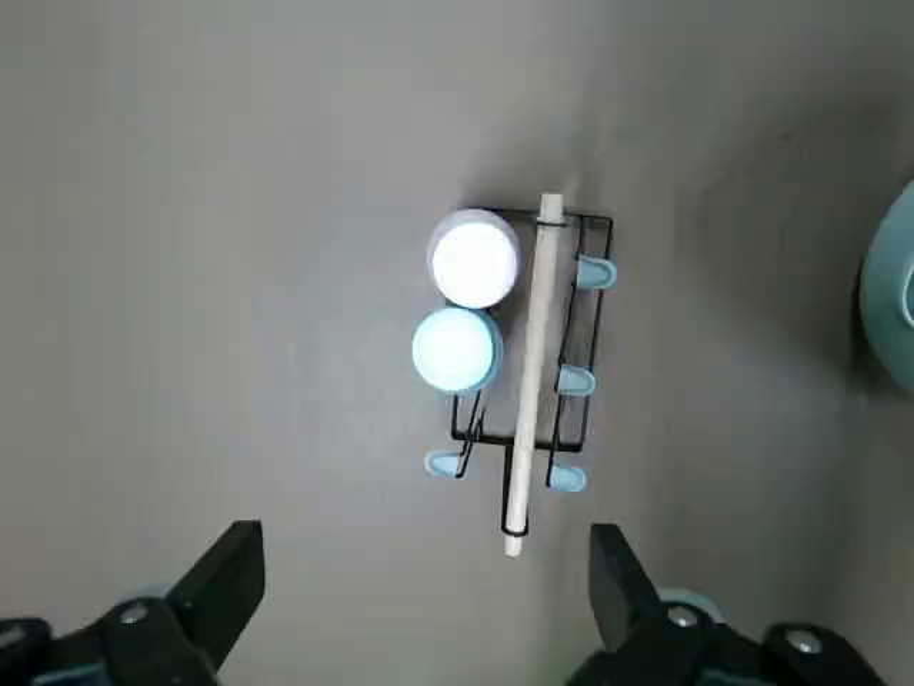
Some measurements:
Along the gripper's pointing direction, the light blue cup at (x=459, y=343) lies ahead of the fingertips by twenty-three centimetres.
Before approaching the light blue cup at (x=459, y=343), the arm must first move zero centimetres right and three centimetres up.
